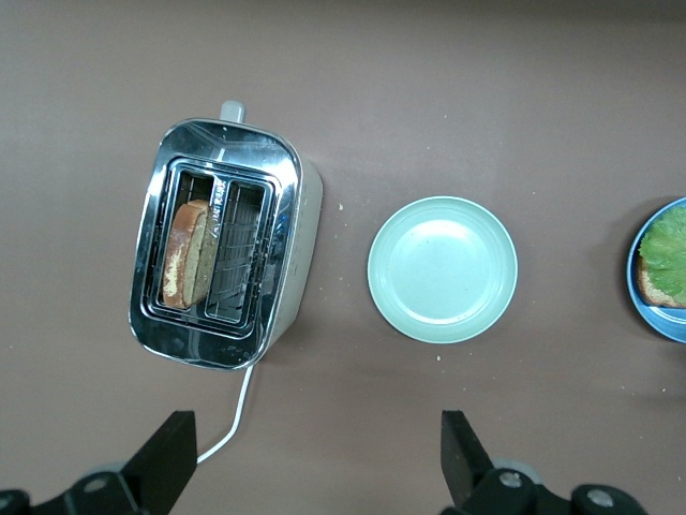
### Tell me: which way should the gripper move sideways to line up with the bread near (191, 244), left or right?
left

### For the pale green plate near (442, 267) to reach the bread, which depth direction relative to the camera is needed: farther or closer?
closer

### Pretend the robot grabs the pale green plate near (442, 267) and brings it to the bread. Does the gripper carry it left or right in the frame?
left

